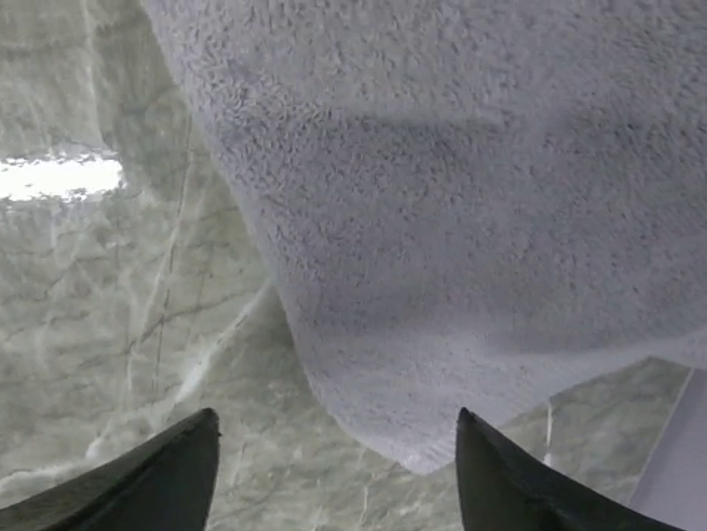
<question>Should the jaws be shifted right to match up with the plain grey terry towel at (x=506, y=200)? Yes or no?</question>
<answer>yes</answer>
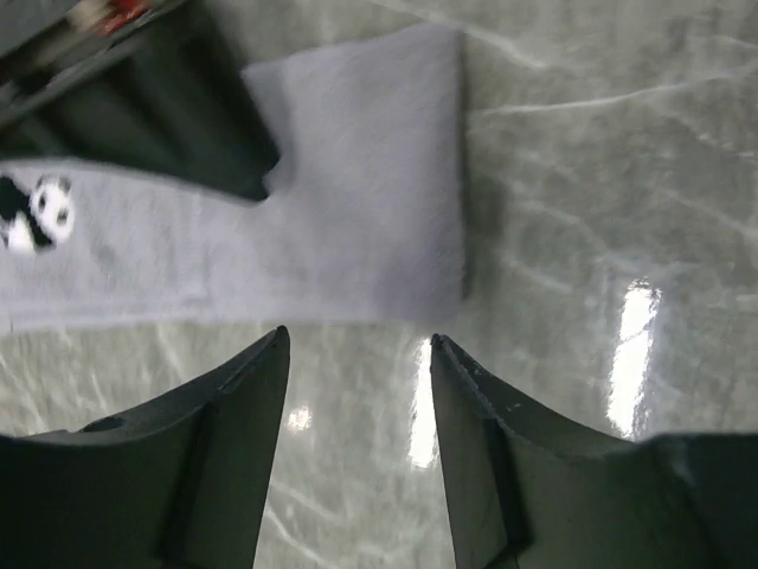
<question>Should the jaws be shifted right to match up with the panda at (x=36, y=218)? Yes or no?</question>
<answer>no</answer>
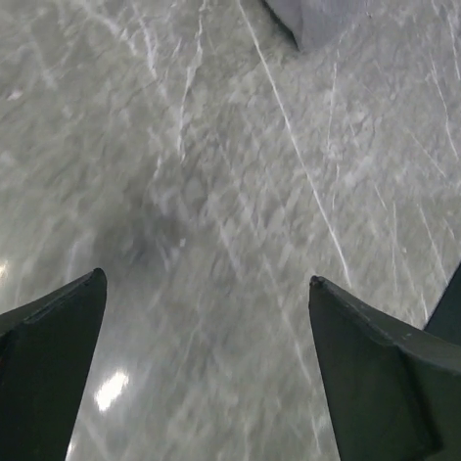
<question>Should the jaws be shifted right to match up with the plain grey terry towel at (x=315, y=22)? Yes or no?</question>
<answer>yes</answer>
